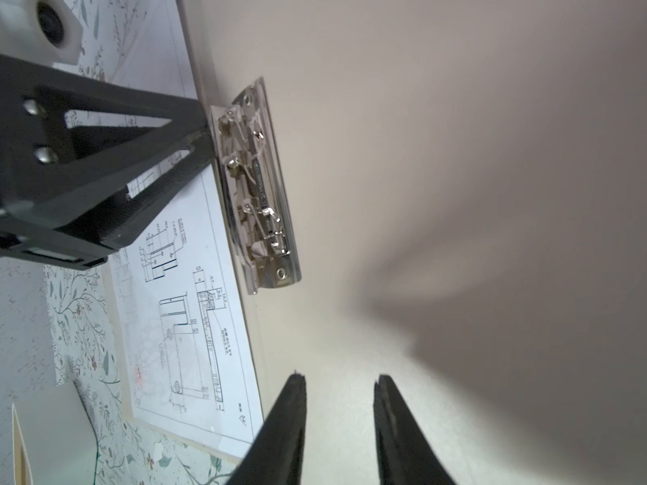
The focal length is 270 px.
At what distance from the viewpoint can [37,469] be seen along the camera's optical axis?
1.158ft

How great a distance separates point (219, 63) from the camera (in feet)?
0.533

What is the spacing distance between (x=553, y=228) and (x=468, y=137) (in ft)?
0.123

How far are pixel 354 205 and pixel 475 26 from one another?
0.232ft

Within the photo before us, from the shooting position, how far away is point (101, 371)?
1.176 feet

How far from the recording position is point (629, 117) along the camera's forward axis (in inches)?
2.60

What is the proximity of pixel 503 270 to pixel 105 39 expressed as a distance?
375 millimetres

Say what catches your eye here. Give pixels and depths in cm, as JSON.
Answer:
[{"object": "drawing sheet", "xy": [189, 336], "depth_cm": 21.3}]

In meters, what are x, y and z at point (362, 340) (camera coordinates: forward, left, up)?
(0.121, -0.018, -0.041)

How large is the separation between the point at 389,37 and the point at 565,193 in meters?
0.080

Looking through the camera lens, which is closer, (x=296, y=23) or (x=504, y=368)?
(x=504, y=368)

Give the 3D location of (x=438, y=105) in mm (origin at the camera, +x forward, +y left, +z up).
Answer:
(93, -41, 46)

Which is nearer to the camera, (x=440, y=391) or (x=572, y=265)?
(x=572, y=265)

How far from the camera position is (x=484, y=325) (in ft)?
0.301

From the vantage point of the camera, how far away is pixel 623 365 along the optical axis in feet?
0.235

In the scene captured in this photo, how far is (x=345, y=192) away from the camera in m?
0.119

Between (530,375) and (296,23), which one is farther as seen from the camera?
(296,23)

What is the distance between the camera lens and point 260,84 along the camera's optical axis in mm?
143
